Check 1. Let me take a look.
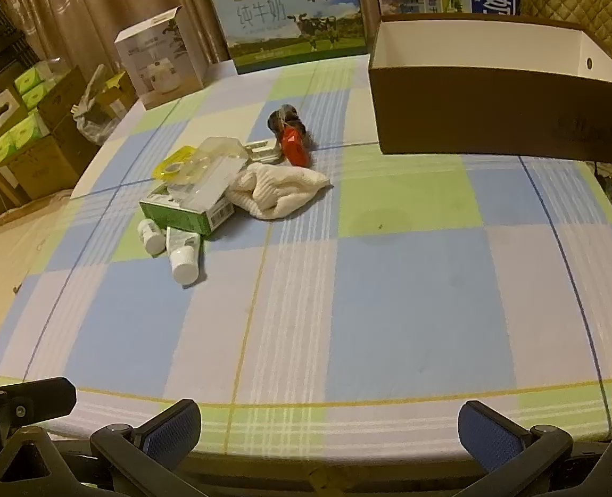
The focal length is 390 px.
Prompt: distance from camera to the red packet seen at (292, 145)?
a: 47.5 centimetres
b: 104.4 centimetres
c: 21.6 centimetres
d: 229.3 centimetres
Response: a

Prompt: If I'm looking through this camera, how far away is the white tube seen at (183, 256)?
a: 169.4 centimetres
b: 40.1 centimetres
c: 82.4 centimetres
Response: b

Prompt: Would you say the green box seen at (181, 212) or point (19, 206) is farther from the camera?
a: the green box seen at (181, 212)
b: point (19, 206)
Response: b

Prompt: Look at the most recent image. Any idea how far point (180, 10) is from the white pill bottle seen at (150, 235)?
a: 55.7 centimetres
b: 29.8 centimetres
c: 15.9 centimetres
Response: a

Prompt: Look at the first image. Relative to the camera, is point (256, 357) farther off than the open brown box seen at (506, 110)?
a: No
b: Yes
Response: a

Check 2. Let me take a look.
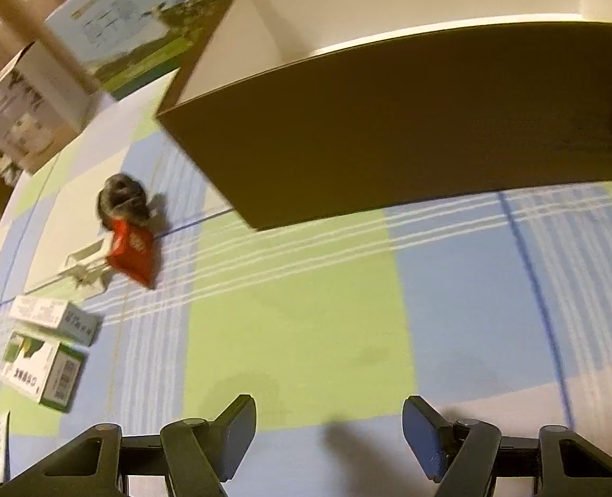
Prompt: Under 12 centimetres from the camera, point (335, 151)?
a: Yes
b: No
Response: b

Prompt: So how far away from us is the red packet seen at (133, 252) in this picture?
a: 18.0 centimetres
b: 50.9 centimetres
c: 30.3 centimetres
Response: c

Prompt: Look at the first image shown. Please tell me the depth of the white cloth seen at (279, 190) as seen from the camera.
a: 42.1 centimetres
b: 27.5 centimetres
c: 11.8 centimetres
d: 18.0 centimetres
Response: a

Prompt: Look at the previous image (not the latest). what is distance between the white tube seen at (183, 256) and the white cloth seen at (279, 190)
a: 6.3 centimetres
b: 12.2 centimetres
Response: b

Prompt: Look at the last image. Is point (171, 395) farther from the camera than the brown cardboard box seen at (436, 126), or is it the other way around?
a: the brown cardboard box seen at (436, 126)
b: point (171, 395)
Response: b

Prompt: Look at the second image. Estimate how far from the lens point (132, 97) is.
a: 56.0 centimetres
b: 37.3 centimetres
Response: a

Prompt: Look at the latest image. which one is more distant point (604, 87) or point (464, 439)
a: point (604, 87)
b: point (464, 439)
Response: a

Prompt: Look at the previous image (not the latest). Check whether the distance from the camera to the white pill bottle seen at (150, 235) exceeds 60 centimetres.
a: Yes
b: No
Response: b

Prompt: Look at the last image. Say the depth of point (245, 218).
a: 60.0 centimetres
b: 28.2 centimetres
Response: b

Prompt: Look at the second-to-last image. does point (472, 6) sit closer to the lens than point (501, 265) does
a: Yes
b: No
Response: b

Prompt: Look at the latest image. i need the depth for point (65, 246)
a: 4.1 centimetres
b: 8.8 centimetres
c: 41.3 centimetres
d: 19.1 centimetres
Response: c

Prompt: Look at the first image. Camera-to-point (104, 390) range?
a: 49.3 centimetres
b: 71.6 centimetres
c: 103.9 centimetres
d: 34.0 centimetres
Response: d

